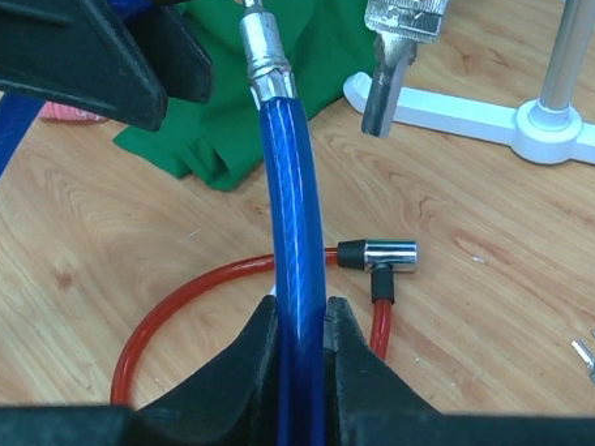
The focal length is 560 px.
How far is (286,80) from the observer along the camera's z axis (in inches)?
5.40

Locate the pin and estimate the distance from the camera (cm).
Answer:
(264, 54), 13.7 cm

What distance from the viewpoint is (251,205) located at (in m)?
0.489

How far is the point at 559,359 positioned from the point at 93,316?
34.5 cm

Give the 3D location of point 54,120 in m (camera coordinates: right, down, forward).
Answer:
(-0.246, -0.104, 0.587)

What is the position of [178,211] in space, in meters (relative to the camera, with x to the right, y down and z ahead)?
(-0.102, -0.009, 0.494)

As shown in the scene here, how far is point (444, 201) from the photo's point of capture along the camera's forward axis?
1.536ft

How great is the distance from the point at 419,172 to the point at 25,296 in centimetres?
34.2

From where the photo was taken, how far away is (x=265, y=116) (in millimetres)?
137

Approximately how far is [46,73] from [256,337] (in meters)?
0.111

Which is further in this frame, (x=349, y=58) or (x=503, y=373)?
(x=349, y=58)

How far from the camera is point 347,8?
21.50 inches

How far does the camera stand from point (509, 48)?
1.904ft

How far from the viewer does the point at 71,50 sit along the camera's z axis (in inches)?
6.48

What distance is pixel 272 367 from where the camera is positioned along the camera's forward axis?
0.096m

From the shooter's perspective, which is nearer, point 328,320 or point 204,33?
point 328,320

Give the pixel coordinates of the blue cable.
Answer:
[292,230]

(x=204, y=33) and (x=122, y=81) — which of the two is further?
(x=204, y=33)

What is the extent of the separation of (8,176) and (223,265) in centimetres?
24.9
